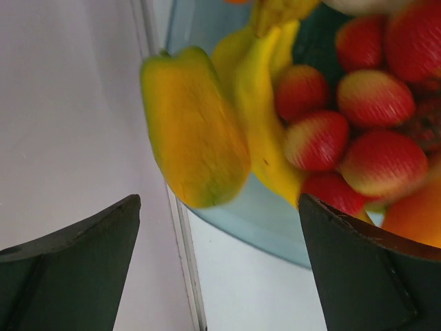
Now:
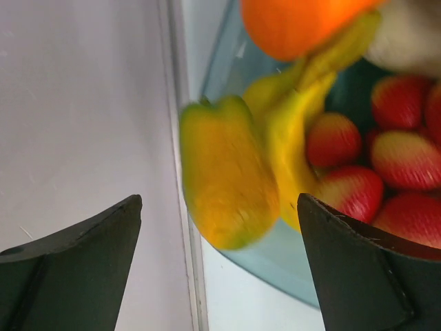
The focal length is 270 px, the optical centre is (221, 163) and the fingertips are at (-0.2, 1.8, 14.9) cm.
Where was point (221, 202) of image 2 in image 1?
[186, 153]
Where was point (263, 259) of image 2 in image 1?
[243, 221]
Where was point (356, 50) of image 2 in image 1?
out of view
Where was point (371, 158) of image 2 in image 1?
[336, 101]
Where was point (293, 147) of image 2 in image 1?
[261, 99]
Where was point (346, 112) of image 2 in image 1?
[313, 63]
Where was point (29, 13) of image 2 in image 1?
out of view
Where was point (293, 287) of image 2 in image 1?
[278, 249]
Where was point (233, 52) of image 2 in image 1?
[195, 5]
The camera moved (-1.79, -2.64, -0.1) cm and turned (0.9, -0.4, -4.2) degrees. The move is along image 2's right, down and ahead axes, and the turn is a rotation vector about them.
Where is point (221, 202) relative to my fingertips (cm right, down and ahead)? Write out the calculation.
In image 1: (186, 153)
Lens distortion: small
Corrected for the turn = (186, 153) rotated by (-0.9, 0.4, 4.2) degrees = (189, 155)
Parallax in y = 155 - 202 = -47 px
Pixels from centre = 155 - 163 = -8 px
Depth = (focal length * move down - pixels from centre * move ahead) / parallax = (270 * (-2.64) - (-8) * (-0.1)) / (-47) = (-712.8 - 0.8) / (-47) = -713.6 / (-47) = 15.2 cm
Right of the camera = (x - centre x) * depth / focal length = (221 - 221) * 15.2 / 270 = 0.0 cm
Down from the camera = (y - centre y) * depth / focal length = (202 - 163) * 15.2 / 270 = 2.2 cm
From the fingertips = (right, down, depth) - fingertips = (0.0, 2.2, 15.2) - (-0.2, 1.8, 14.9) = (0.2, 0.4, 0.3) cm
Would the fingertips close on that exact spot? yes
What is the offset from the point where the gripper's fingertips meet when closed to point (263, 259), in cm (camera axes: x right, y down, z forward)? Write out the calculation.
In image 1: (243, 221)
Lens distortion: small
Corrected for the turn = (243, 221) rotated by (-0.9, 0.4, 4.2) degrees = (240, 227)
Parallax in y = 227 - 259 = -32 px
Pixels from centre = 227 - 163 = 64 px
Depth = (focal length * move down - pixels from centre * move ahead) / parallax = (270 * (-2.64) - 64 * (-0.1)) / (-32) = (-712.8 - (-6.4)) / (-32) = -706.4 / (-32) = 22.1 cm
Right of the camera = (x - centre x) * depth / focal length = (263 - 221) * 22.1 / 270 = 3.4 cm
Down from the camera = (y - centre y) * depth / focal length = (259 - 163) * 22.1 / 270 = 7.9 cm
From the fingertips = (right, down, depth) - fingertips = (3.4, 7.9, 22.1) - (-0.2, 1.8, 14.9) = (3.6, 6.1, 7.2) cm
Would the fingertips close on that exact spot? no
